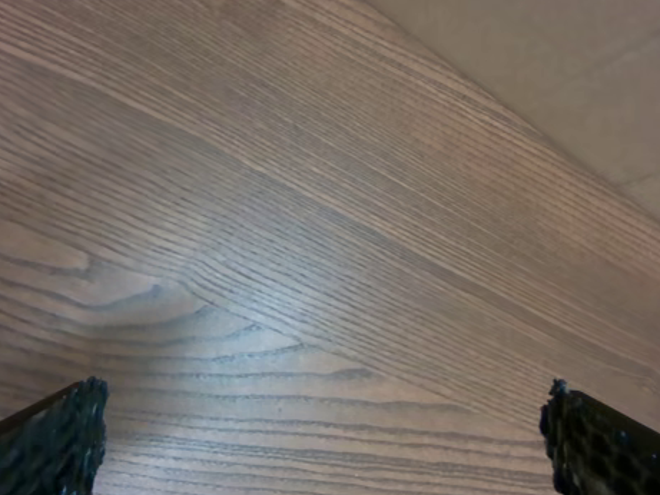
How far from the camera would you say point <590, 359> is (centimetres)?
It's 41.1cm away.
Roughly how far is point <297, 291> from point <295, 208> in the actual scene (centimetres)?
Approximately 5.4cm.
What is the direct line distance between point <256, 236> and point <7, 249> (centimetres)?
It's about 13.1cm.
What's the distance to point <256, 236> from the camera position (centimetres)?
Roughly 29.2cm.
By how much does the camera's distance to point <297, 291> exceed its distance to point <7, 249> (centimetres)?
My estimate is 6.5cm.
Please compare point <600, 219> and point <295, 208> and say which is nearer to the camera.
Point <295, 208> is closer.
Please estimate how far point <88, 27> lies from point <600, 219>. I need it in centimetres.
My estimate is 45.0cm.
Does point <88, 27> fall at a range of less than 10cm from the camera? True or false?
false
